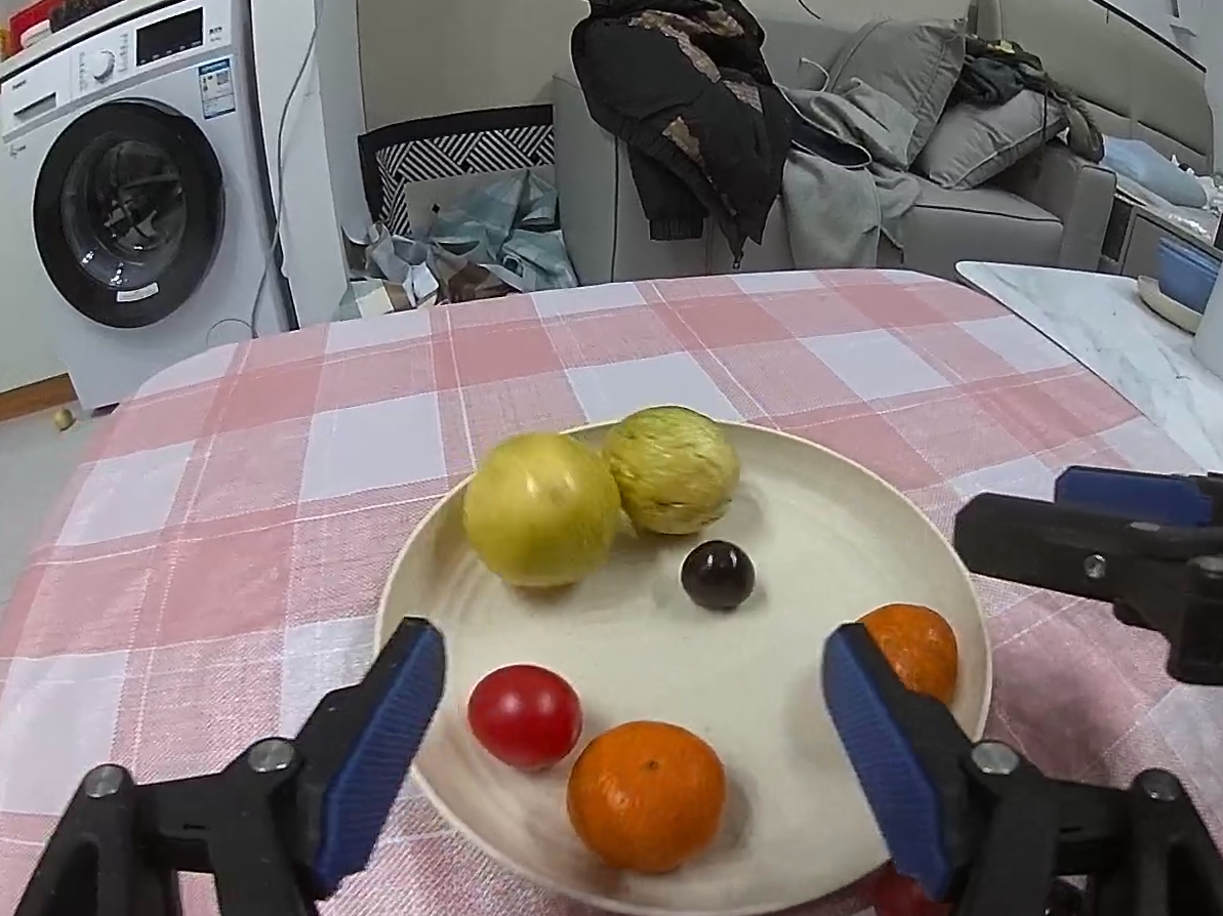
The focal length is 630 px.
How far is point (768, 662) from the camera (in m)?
0.198
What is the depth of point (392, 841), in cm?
14.6
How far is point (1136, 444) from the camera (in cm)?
31.0
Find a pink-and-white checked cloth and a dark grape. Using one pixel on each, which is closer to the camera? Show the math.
Pink-and-white checked cloth: pixel (258, 536), depth ~ 24.0 cm
Dark grape: pixel (717, 574), depth ~ 20.5 cm
Comparison: 20.5 < 24.0
Closer: dark grape
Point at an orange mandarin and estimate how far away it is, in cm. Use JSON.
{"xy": [647, 794], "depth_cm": 13.2}
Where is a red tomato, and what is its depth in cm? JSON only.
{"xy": [522, 712], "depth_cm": 15.3}
